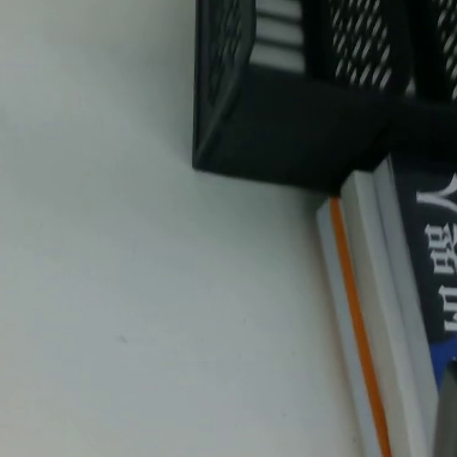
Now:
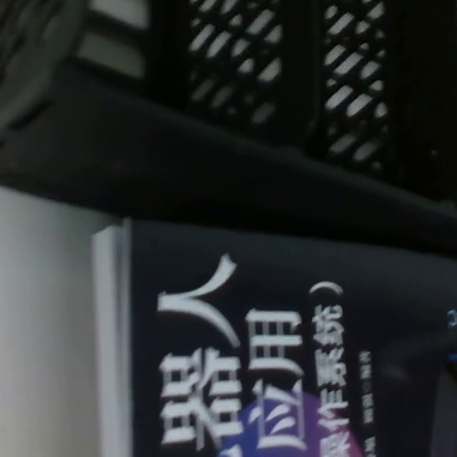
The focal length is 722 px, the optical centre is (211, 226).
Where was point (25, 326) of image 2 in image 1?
[255, 267]
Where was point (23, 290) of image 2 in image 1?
[250, 243]
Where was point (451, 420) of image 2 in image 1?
on the gripper
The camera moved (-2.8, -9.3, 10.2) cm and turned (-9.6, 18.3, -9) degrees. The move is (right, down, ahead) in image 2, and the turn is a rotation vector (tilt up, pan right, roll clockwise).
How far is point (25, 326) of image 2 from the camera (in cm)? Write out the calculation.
In image 1: (255, 267)
Lens distortion: small
Corrected for the turn = (255, 267) rotated by (9.6, -18.3, 9) degrees = (23, 132)
Parallax in y = 132 - 326 = -194 px
Pixels from centre = 132 - 226 = -94 px
Depth = (focal length * move down - pixels from centre * move ahead) / parallax = (722 * (-9.3) - (-94) * 10.2) / (-194) = (-6714.6 - (-958.8)) / (-194) = -5755.8 / (-194) = 29.7 cm
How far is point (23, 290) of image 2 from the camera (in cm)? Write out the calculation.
In image 1: (250, 243)
Lens distortion: small
Corrected for the turn = (250, 243) rotated by (9.6, -18.3, 9) degrees = (21, 107)
Parallax in y = 107 - 290 = -183 px
Pixels from centre = 107 - 226 = -119 px
Depth = (focal length * move down - pixels from centre * move ahead) / parallax = (722 * (-9.3) - (-119) * 10.2) / (-183) = (-6714.6 - (-1213.8)) / (-183) = -5500.8 / (-183) = 30.1 cm
